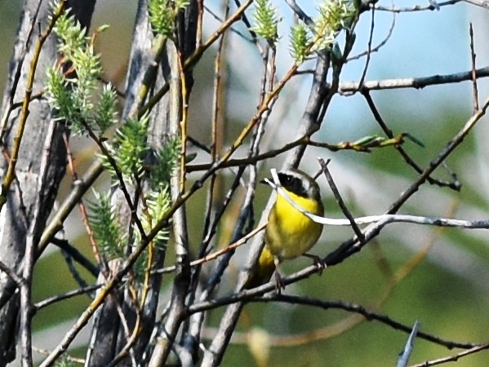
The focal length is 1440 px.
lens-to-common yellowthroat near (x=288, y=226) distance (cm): 110.5
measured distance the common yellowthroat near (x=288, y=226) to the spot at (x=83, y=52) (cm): 43.1
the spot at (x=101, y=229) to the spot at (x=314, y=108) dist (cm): 20.0
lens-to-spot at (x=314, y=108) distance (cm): 85.6
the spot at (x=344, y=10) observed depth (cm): 70.5
